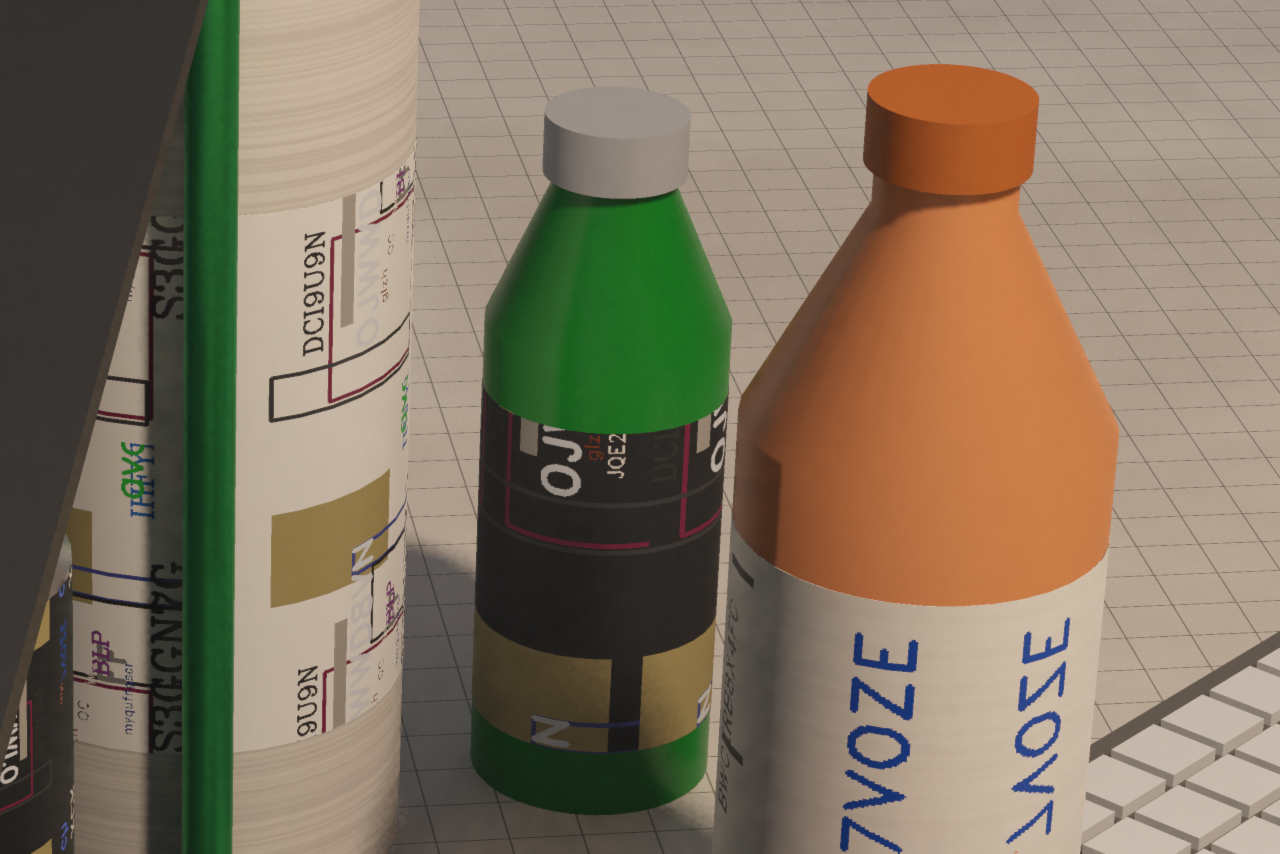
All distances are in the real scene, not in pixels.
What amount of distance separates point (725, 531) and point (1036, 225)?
22.4cm

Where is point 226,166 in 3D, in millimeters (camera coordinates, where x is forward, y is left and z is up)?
(867, 77, 48)

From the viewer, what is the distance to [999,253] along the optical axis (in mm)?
816

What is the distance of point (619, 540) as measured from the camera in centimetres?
97.0

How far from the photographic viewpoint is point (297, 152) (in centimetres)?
88.4

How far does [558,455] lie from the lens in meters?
0.96

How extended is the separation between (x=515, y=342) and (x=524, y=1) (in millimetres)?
518

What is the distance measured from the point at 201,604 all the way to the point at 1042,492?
0.587ft

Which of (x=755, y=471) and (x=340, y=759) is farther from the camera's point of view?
(x=340, y=759)

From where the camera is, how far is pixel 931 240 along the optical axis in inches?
32.04

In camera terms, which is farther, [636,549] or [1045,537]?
[636,549]

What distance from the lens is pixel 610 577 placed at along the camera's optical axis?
0.97 m

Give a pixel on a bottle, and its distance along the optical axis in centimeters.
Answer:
(920,516), 81.3 centimeters

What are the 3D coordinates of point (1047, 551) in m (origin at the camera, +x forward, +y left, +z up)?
(0.823, -0.072, -0.022)

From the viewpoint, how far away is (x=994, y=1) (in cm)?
148.5

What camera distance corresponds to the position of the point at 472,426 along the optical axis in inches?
46.22

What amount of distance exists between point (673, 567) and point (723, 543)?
142 millimetres

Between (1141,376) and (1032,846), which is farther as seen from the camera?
(1141,376)
